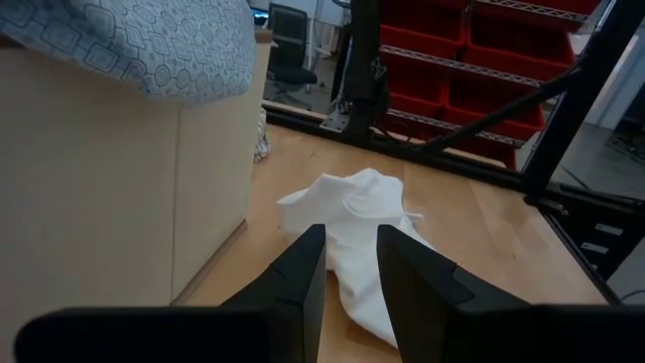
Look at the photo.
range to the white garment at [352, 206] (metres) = 0.30
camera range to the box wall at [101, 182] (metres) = 0.16
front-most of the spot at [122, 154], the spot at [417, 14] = spot at [122, 154]
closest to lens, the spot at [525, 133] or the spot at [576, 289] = spot at [576, 289]
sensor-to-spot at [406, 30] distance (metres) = 1.66
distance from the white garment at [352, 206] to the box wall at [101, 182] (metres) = 0.20
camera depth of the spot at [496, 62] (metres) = 1.63
